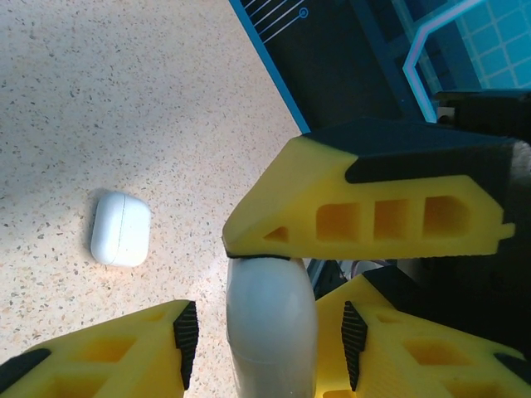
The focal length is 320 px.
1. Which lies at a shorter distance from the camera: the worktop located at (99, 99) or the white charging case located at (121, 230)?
the white charging case
